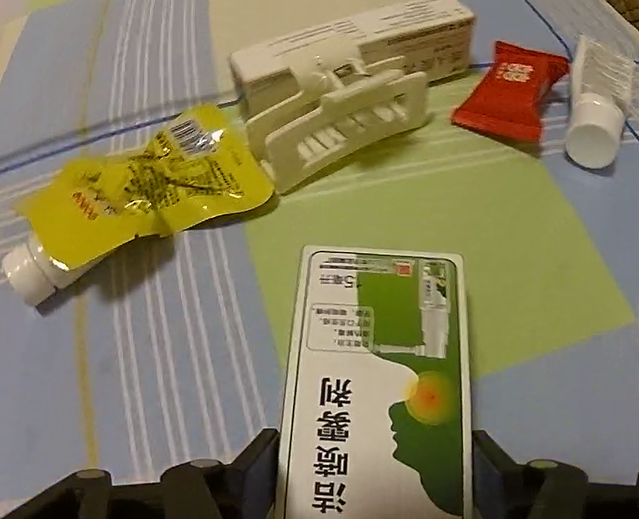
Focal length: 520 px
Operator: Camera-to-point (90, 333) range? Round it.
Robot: About 20 cm
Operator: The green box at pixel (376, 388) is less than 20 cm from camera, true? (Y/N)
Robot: Y
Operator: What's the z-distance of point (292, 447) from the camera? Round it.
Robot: About 13 cm
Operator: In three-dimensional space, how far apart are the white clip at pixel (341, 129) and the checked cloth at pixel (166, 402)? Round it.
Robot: About 14 cm
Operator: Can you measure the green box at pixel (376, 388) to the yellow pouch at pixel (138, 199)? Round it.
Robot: About 13 cm
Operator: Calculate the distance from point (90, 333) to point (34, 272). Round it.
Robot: About 3 cm
